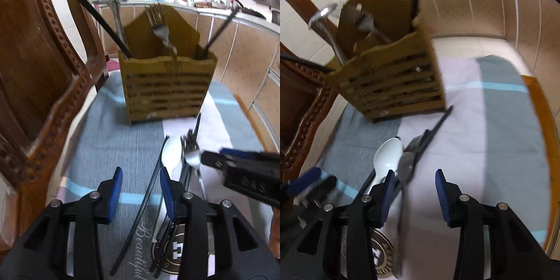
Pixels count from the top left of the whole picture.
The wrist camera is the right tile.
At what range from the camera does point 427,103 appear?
7.14 inches

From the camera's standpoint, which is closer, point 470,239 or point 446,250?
point 470,239

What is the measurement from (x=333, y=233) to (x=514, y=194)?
0.163m

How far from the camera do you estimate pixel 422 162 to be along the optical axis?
0.554 ft

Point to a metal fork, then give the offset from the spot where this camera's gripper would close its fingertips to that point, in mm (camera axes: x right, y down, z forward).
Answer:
(406, 164), offset (-14, -8, 27)

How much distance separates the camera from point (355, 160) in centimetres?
20.8

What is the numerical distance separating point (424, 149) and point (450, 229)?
10.6cm

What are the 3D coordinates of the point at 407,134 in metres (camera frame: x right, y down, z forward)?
(-0.019, -0.008, 0.200)

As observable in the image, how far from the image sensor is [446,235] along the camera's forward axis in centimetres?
11.6

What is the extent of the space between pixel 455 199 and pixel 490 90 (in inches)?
6.86

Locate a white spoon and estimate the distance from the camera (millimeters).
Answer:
(388, 155), 177 millimeters

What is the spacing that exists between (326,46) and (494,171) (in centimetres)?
80.6

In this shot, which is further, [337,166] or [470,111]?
[337,166]

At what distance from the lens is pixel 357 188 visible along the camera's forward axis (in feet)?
0.598

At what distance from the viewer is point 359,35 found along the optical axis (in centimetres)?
12.8

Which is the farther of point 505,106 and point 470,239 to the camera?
point 505,106

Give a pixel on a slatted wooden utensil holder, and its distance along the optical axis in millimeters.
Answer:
[392, 82], 146 millimeters

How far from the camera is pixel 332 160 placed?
0.222 m

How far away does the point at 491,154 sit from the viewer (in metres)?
0.141

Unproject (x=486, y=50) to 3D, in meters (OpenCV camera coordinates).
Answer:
(0.631, -0.840, 0.925)
